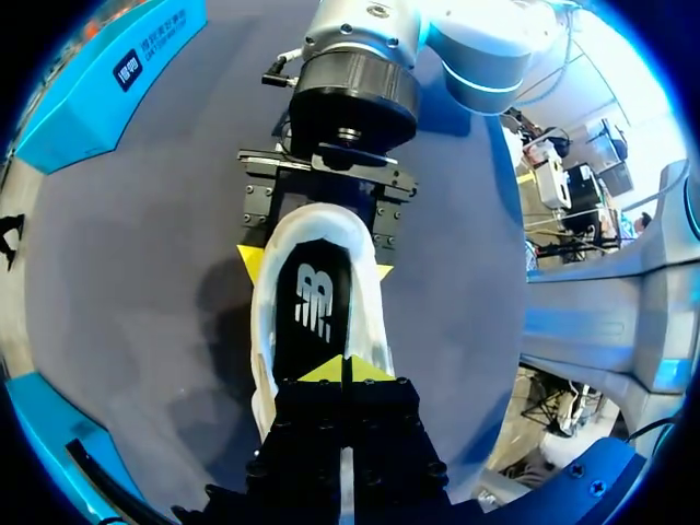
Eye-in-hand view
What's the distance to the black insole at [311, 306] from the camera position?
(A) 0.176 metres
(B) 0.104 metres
A
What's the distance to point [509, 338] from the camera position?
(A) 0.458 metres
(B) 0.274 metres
B
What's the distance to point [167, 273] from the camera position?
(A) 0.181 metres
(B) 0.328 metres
A
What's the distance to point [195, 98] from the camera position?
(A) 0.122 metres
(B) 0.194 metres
B
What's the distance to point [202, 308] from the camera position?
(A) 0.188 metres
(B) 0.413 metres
A
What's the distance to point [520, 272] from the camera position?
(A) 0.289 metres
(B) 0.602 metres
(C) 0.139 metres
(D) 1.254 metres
A
